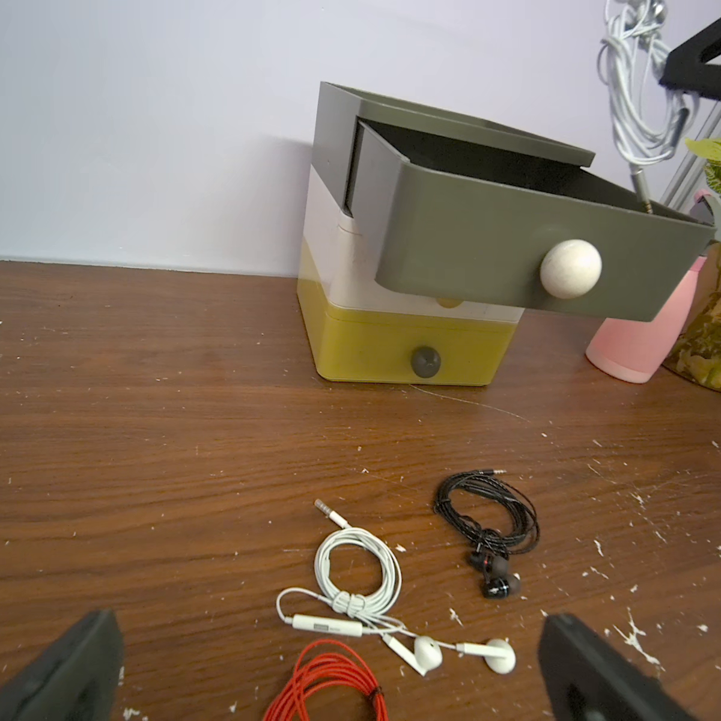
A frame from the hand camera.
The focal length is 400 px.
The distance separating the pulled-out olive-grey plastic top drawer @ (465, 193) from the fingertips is 18.8 cm.
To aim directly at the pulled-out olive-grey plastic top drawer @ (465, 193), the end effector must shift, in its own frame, up.
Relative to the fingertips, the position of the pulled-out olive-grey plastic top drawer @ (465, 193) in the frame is higher.
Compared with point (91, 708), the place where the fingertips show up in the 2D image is higher.
